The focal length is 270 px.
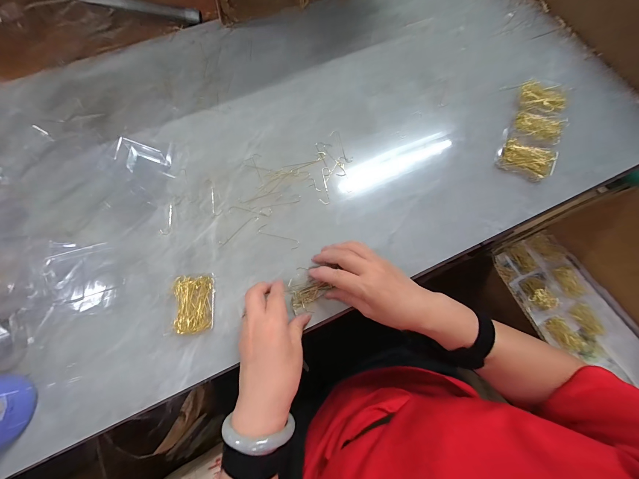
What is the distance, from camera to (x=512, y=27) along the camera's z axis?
542 mm

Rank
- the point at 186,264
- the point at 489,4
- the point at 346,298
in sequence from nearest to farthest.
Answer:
the point at 346,298 < the point at 186,264 < the point at 489,4

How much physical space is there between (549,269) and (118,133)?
94.5 cm

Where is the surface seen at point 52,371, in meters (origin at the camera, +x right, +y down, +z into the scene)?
(-0.327, 0.162, 0.331)

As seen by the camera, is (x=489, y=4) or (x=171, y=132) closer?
(x=171, y=132)

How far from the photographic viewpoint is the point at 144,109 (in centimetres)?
45.2

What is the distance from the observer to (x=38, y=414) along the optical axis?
31.7 cm

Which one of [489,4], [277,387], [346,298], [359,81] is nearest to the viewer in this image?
[277,387]

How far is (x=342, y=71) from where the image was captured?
1.625ft

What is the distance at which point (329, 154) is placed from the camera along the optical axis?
1.412 ft

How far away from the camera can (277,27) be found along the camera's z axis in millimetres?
535

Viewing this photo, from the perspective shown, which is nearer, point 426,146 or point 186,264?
point 186,264

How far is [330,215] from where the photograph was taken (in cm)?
39.6

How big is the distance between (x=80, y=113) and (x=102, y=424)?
46.3cm

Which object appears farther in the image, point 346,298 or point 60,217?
point 60,217

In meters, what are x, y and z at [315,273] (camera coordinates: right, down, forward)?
(-0.004, 0.042, 0.333)

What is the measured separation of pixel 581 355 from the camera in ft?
1.959

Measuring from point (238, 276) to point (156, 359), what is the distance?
137mm

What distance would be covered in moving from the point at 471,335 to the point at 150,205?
1.526ft

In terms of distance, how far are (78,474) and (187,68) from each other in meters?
0.819

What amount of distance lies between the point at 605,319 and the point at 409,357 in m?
0.497

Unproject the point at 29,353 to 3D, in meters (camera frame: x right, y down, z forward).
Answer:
(-0.357, 0.140, 0.332)

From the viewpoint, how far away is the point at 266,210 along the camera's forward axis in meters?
0.400
